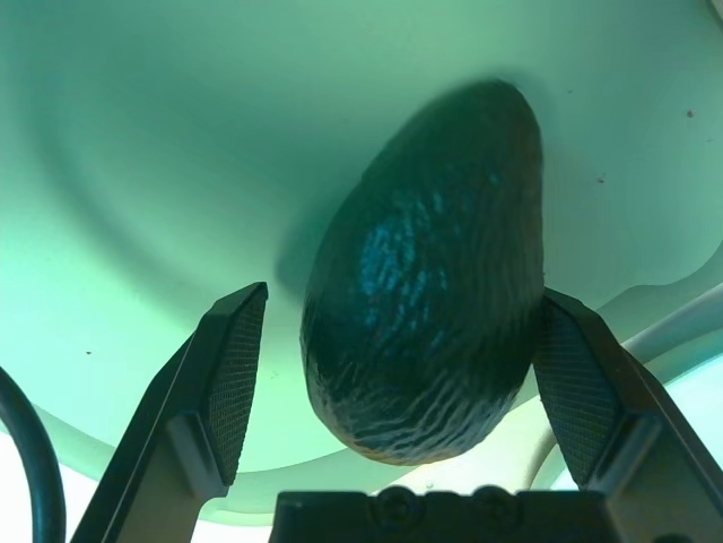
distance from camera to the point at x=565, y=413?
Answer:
100 millimeters
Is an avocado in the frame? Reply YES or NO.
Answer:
YES
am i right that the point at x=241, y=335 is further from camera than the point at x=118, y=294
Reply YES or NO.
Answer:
NO
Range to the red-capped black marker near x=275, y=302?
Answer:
Red-capped black marker not found
